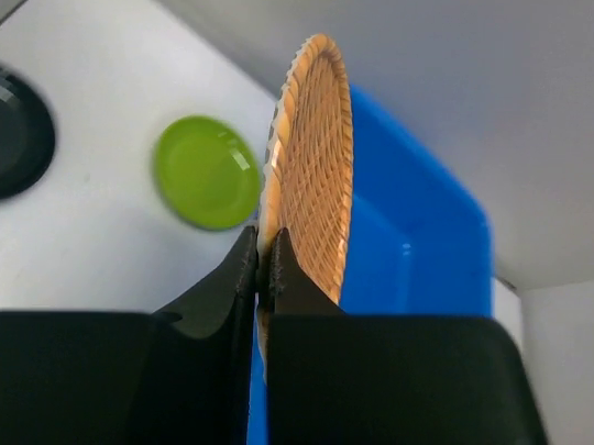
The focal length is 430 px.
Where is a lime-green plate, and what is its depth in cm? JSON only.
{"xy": [207, 170], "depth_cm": 54.8}
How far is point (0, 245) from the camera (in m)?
0.383
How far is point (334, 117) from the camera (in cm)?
22.9
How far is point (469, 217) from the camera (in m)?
0.691
